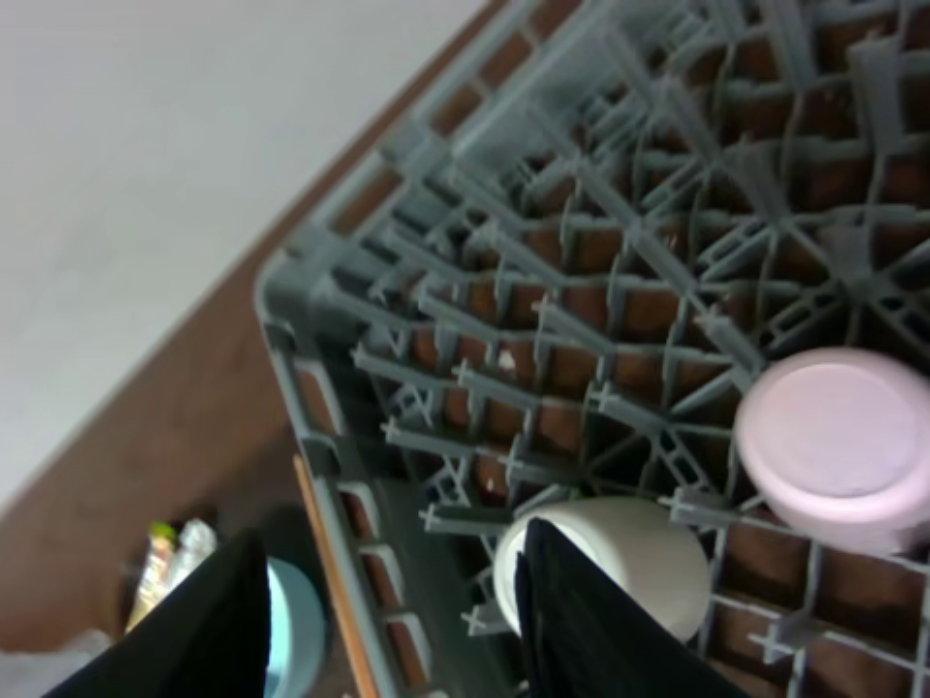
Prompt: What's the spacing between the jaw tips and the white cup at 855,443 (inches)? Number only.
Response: 7.1

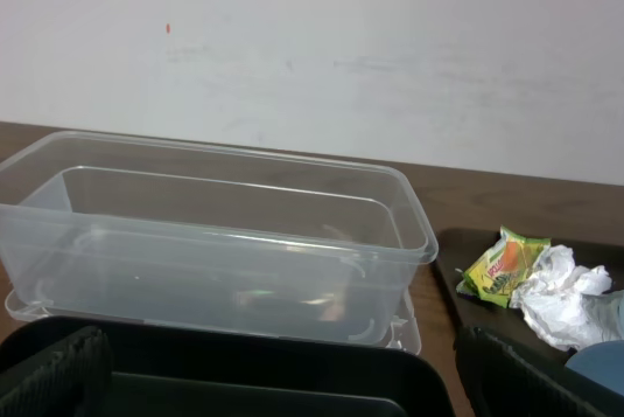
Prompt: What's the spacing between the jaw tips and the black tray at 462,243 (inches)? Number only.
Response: 15.0

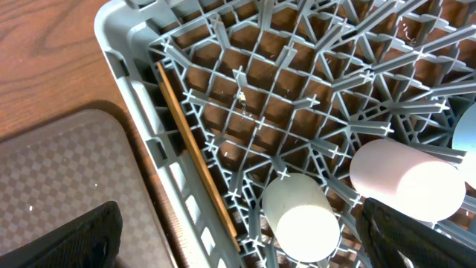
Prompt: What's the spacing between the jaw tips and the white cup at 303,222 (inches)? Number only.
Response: 5.8

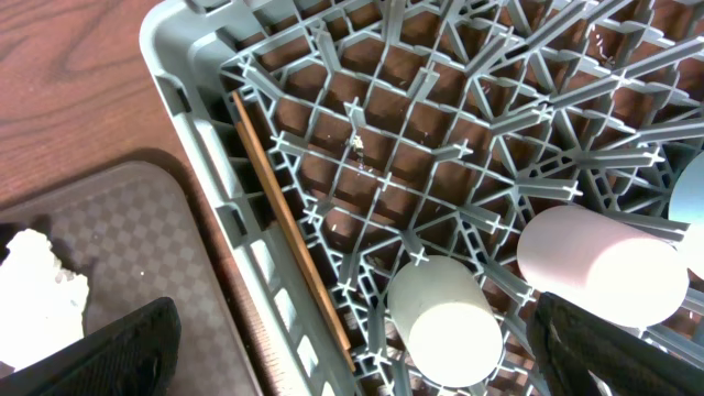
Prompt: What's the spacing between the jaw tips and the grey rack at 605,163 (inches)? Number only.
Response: 10.7

